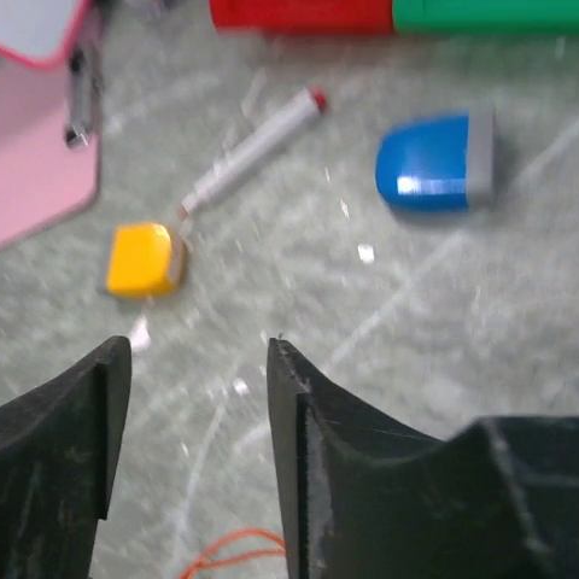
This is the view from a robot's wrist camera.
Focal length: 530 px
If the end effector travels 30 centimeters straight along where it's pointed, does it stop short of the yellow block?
no
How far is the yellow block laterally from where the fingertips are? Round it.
left 4 centimeters
